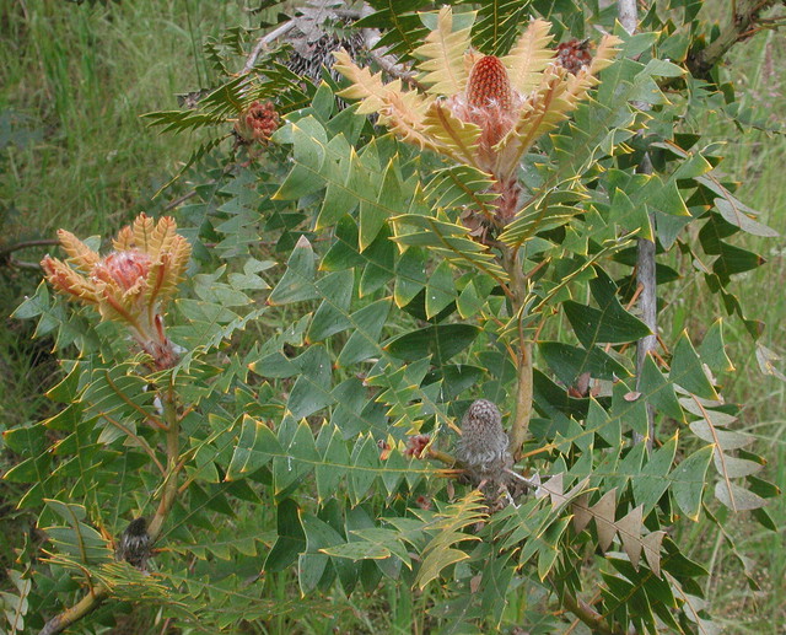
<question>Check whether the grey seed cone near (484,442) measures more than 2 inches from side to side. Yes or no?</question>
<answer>no</answer>
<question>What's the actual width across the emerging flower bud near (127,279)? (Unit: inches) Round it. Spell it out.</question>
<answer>three inches</answer>
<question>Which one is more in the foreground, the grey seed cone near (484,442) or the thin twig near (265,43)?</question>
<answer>the grey seed cone</answer>
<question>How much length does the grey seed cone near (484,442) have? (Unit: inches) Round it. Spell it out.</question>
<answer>two inches</answer>
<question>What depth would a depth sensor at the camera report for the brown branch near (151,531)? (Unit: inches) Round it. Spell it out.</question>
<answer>thirty-four inches</answer>
